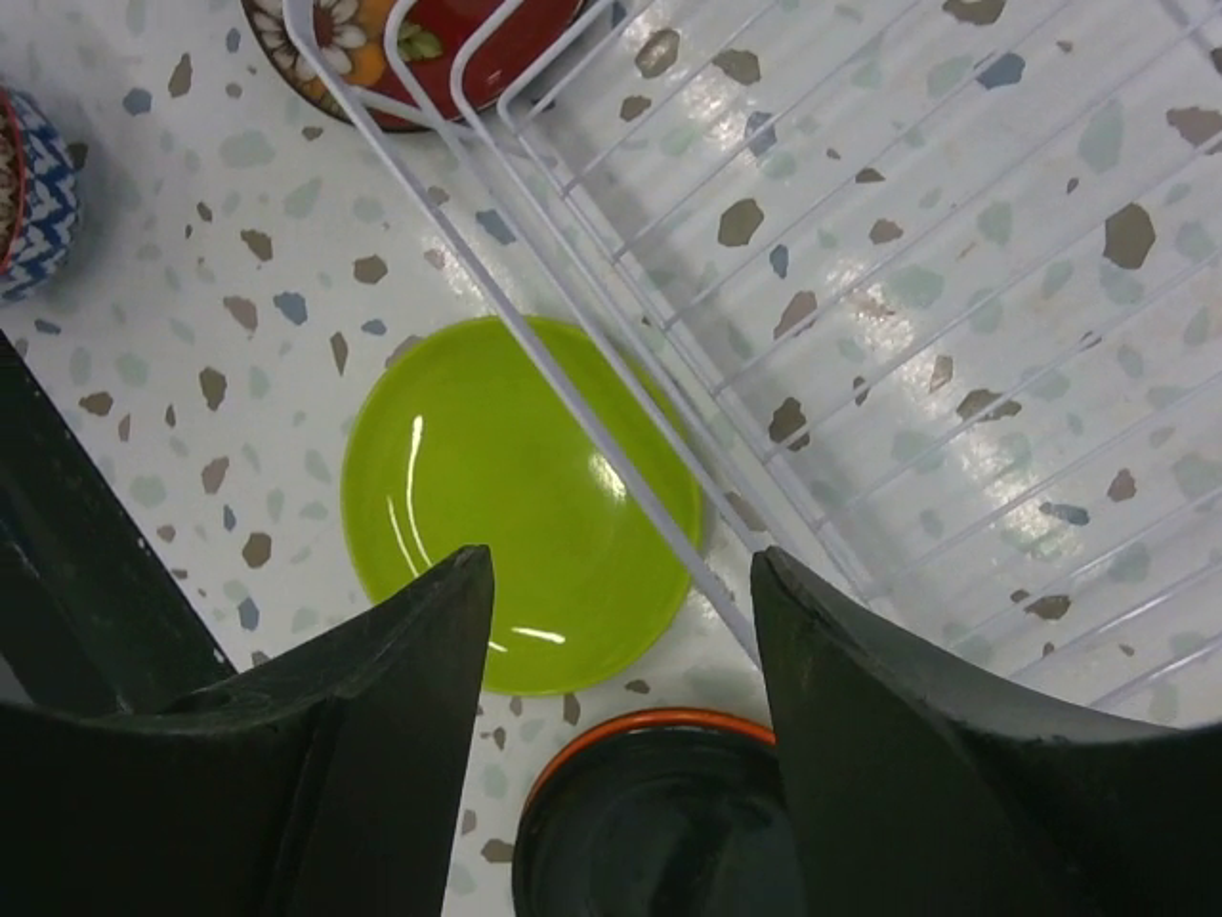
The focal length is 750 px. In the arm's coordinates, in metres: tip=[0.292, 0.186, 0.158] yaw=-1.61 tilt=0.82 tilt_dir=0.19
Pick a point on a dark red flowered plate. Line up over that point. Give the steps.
Dark red flowered plate: at (358, 39)
Where the gripper would land: (712, 487)
Error right in the picture ~ -0.143 m
Error up in the picture ~ 0.179 m
Picture right, in the arm's axes = (cos(yaw), sin(yaw)) = (cos(-1.61), sin(-1.61)) = (-0.039, -0.999)
Picture up, in the arm's axes = (-sin(yaw), cos(yaw)) = (0.999, -0.039)
Move = error right * picture right + error up * picture up = -0.143 * (-0.039, -0.999) + 0.179 * (0.999, -0.039) = (0.184, 0.136) m
New position = tip + move = (0.292, 0.186) + (0.184, 0.136) = (0.476, 0.322) m
Length of the move = sqrt(0.184**2 + 0.136**2) = 0.229 m
Lined up before moving (within 0.02 m)? 0.229 >= 0.02, so no
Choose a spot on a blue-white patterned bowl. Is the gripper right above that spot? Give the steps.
Blue-white patterned bowl: at (48, 209)
Where the gripper would land: (712, 487)
Error right in the picture ~ -0.272 m
Error up in the picture ~ 0.112 m
Picture right, in the arm's axes = (cos(yaw), sin(yaw)) = (cos(-1.61), sin(-1.61)) = (-0.039, -0.999)
Picture up, in the arm's axes = (-sin(yaw), cos(yaw)) = (0.999, -0.039)
Move = error right * picture right + error up * picture up = -0.272 * (-0.039, -0.999) + 0.112 * (0.999, -0.039) = (0.122, 0.267) m
New position = tip + move = (0.292, 0.186) + (0.122, 0.267) = (0.414, 0.453) m
Length of the move = sqrt(0.122**2 + 0.267**2) = 0.294 m
Lined up (within 0.02 m)? 0.294 >= 0.02, so no
